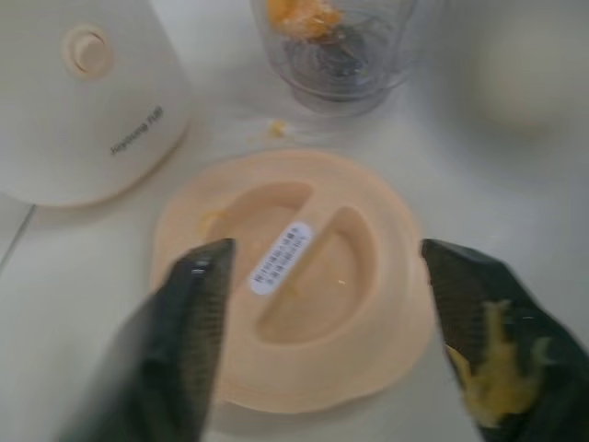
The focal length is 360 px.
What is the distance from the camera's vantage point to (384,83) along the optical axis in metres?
0.234

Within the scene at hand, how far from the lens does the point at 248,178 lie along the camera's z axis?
7.58 inches

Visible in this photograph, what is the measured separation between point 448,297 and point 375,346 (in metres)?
0.068

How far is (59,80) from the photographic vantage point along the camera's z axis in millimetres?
158

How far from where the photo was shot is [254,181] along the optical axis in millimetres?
191

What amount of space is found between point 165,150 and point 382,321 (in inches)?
6.20

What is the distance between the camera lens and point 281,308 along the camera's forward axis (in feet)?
0.523

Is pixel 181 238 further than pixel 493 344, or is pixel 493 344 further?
pixel 181 238

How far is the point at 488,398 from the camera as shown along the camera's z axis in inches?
2.66

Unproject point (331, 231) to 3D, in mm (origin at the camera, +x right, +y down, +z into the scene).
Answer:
(18, 5, 174)

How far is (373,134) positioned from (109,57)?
0.143 metres

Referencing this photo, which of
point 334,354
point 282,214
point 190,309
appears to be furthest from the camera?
point 282,214

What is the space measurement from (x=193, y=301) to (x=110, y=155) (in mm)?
159

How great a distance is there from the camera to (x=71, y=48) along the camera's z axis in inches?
6.10

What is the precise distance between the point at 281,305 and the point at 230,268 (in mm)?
70

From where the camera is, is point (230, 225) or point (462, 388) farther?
point (230, 225)

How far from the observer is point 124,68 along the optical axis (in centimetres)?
17.9

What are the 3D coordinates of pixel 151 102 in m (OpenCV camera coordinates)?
(-0.078, -0.065, 0.199)

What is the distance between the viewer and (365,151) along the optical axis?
0.208 meters

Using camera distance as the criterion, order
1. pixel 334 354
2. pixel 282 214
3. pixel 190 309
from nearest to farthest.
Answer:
pixel 190 309, pixel 334 354, pixel 282 214

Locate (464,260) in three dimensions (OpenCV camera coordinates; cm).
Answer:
(3.8, 0.9, 8.0)

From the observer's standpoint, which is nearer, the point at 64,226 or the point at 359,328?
the point at 359,328

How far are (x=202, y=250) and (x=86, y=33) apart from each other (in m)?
0.131
